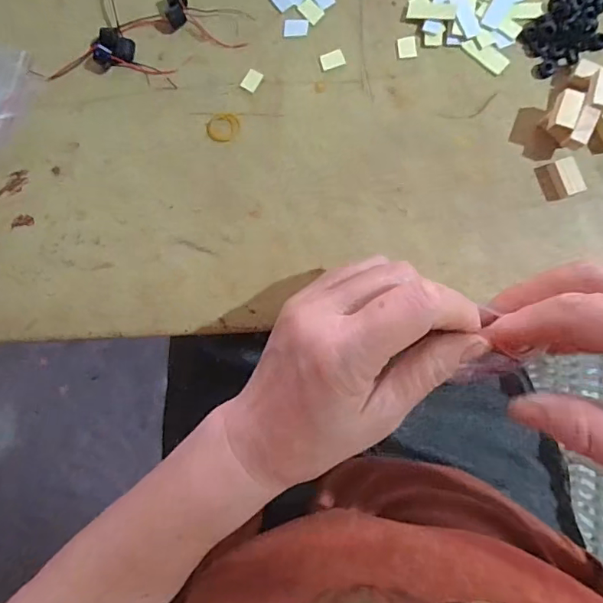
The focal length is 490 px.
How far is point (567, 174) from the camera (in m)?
0.274
